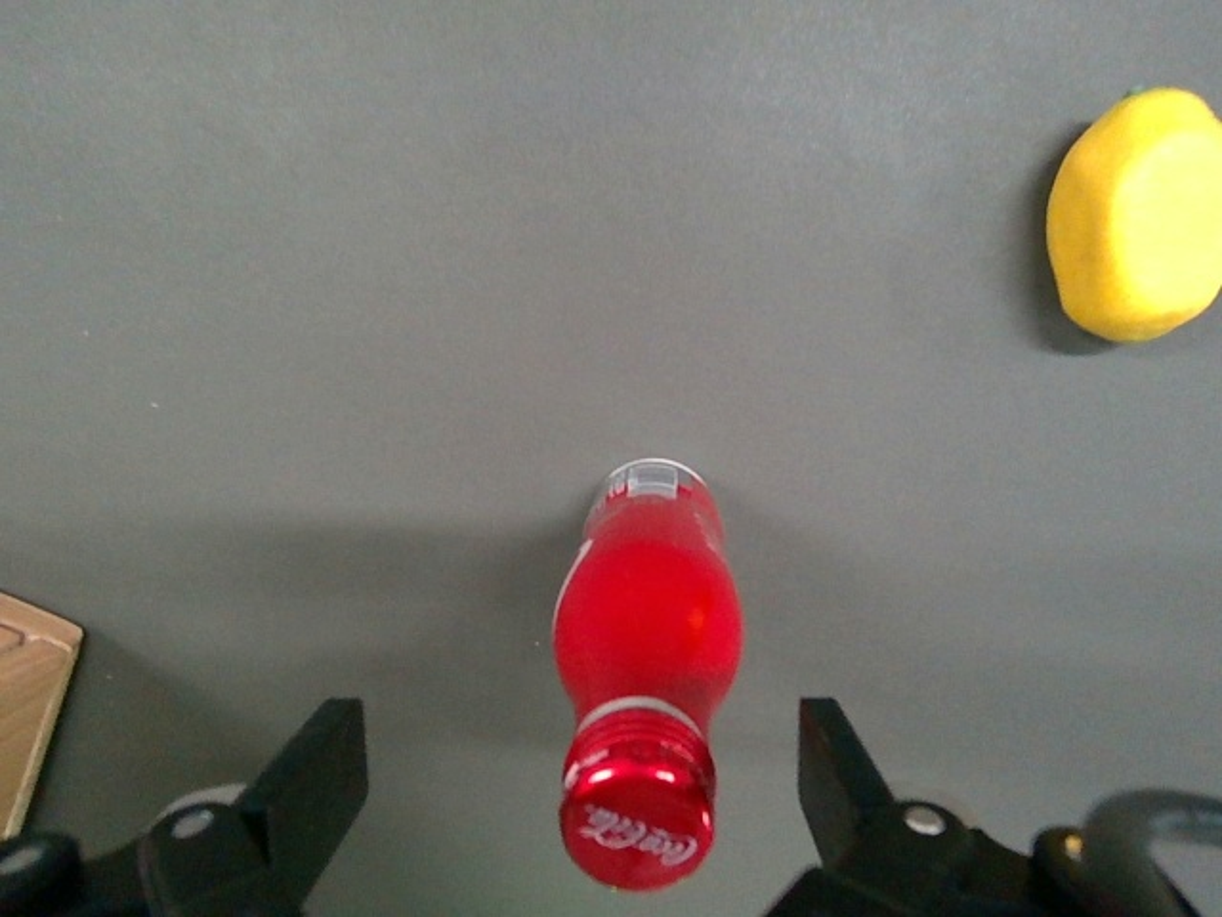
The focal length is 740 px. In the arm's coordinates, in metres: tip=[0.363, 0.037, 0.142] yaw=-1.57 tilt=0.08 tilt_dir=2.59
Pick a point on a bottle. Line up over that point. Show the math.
Bottle: at (648, 633)
Where the gripper would land: (574, 711)
Offset right in the image ≈ 0.016 m
Offset up in the image ≈ 0.013 m
Image right, in the arm's axes = (cos(yaw), sin(yaw)) = (cos(-1.57), sin(-1.57)) = (0.001, -1.000)
Image up, in the arm's axes = (-sin(yaw), cos(yaw)) = (1.000, 0.001)
Move = offset right × image right + offset up × image up = 0.016 × (0.001, -1.000) + 0.013 × (1.000, 0.001) = (0.013, -0.016) m
Target = tip + move = (0.363, 0.037) + (0.013, -0.016) = (0.376, 0.021) m
Length of the move = √(0.013² + (-0.016)²) = 0.021 m
Lined up already (within 0.02 m)? 0.021 ≥ 0.02, so no
